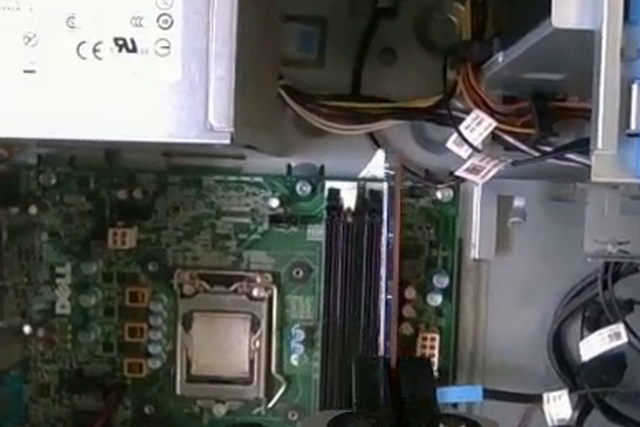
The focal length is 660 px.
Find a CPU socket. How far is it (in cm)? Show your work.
Position in the image: (225, 320)
Opposite edges: (224, 272), (224, 399)
Size in pixels = 399 − 272 = 127 px
Real size ≈ 6.6 cm
Distance = focal length × real size ÷ size in pixels = 660 × 6.6 ÷ 127 = 34.3 cm
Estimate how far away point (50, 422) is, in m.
0.343
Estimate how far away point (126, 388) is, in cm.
34.3
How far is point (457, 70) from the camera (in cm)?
30.8
